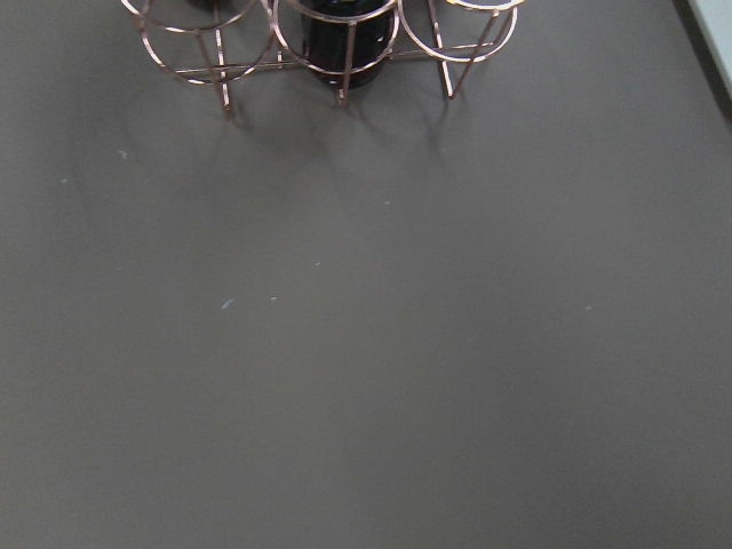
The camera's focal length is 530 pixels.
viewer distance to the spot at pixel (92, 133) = 403 millimetres
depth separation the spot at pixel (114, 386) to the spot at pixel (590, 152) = 62 millimetres
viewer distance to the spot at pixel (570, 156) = 438 millimetres
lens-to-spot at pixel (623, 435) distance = 410 millimetres
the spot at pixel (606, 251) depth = 429 millimetres
